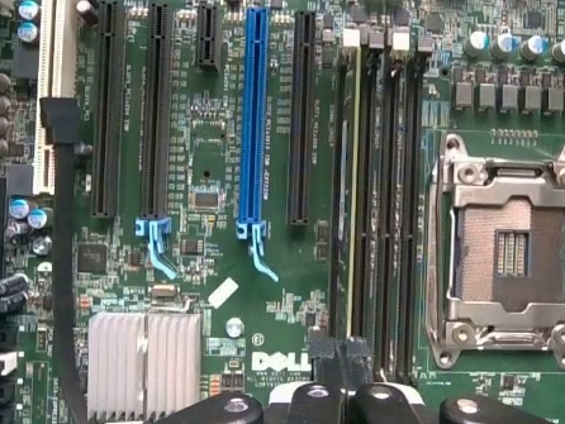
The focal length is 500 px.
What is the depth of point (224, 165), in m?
0.22
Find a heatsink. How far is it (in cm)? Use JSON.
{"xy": [142, 355], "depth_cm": 20.5}
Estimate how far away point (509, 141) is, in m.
0.22
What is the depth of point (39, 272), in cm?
21.1
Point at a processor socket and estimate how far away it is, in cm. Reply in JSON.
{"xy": [514, 228], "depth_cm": 22.1}
